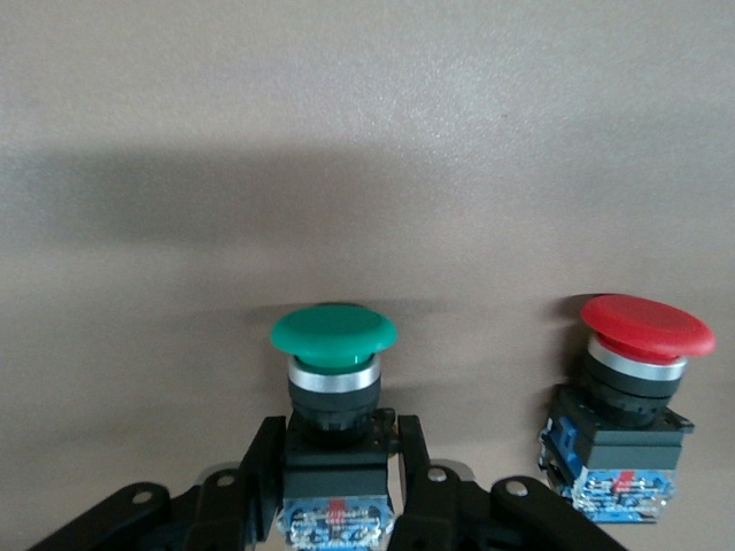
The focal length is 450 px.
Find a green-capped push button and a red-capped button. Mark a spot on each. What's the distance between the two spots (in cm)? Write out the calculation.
Green-capped push button: at (335, 338), depth ≈ 12.7 cm
Red-capped button: at (644, 330), depth ≈ 13.8 cm
Offset across the image ≈ 9.6 cm
Depth offset = 13.8 − 12.7 = 1.1 cm
Total distance = √(offset across the image² + depth offset²) = √(9.6² + 1.1²) = 9.7 cm
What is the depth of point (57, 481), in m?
0.166
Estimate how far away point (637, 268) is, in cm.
15.9
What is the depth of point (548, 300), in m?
0.160
